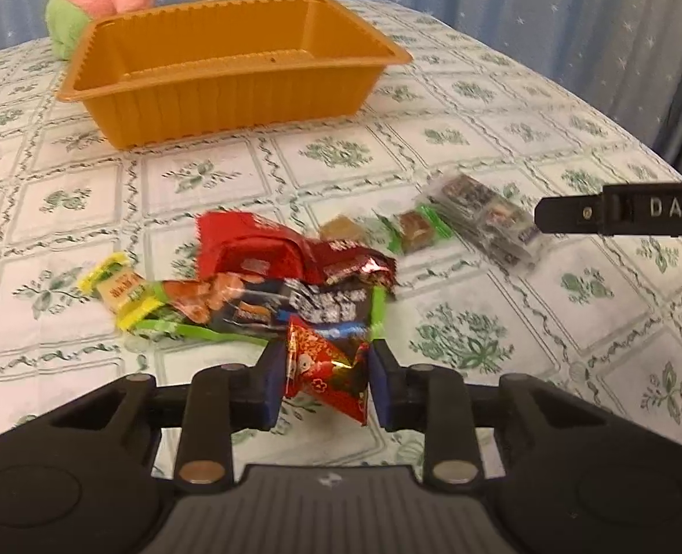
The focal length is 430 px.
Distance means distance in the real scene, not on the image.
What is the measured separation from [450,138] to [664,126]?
1143mm

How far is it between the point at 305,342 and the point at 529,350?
125mm

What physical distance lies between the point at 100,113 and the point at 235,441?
9.49 inches

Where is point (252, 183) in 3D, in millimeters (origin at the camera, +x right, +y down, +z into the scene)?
(-60, -63, 284)

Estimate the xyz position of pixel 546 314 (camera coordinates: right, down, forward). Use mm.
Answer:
(115, 23, 225)

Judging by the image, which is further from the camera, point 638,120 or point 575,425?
point 638,120

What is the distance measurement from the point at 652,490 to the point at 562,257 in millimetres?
235

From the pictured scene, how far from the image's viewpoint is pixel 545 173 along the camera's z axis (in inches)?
12.94

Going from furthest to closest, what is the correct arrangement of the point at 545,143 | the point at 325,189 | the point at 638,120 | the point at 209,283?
the point at 638,120
the point at 545,143
the point at 325,189
the point at 209,283

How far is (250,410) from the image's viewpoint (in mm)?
93

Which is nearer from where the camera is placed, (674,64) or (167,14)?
(167,14)

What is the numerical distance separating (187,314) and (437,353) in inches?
4.64

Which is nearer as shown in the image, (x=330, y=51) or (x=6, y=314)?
(x=6, y=314)

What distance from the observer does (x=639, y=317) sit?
8.91 inches

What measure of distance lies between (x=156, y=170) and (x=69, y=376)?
0.169 metres

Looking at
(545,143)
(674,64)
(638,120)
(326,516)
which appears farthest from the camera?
(638,120)

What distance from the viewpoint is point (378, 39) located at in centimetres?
33.7

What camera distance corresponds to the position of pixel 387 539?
0.163 ft

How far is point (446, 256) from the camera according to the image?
0.818ft

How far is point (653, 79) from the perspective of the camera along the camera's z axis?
2.996 feet

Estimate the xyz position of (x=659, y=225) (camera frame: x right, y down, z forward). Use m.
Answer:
(0.128, -0.018, 0.138)

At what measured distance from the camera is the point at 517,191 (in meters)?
0.302

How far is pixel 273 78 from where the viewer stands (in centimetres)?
29.1
